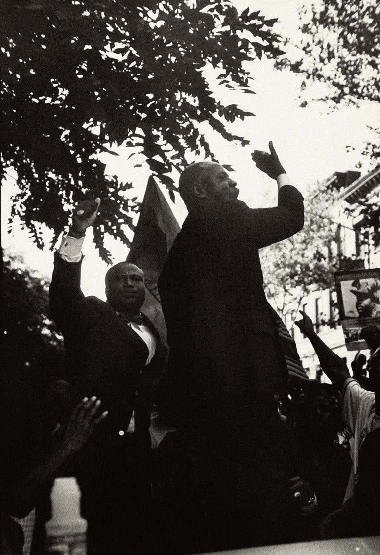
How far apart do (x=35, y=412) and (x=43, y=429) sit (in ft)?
1.02

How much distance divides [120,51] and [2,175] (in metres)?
1.07

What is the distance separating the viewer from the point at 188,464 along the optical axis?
10.6 ft

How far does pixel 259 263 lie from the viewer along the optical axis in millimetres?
3432

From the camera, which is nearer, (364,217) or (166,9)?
(166,9)

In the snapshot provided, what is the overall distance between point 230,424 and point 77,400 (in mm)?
617

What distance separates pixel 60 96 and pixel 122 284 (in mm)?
1141

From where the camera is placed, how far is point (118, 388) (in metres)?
3.45

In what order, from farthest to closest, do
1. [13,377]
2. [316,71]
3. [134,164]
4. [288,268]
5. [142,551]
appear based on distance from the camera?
[316,71] > [288,268] > [134,164] > [142,551] > [13,377]

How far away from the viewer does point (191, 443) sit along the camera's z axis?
3.26 m

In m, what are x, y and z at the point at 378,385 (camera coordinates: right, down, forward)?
(0.87, 0.49, 3.65)

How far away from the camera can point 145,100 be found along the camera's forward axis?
4.29m

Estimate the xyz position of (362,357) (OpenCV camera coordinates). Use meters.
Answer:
(0.97, 0.45, 4.49)

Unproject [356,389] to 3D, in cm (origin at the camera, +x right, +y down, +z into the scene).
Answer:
(80, 54, 384)

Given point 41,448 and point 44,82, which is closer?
point 41,448

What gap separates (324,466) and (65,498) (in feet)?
4.89

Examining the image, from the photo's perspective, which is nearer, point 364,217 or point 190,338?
point 190,338

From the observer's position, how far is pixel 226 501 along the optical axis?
3109mm

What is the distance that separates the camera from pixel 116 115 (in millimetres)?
4184

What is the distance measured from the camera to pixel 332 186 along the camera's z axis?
534cm

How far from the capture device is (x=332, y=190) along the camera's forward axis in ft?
17.9

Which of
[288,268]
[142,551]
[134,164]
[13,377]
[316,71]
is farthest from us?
[316,71]

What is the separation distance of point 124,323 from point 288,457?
0.97m
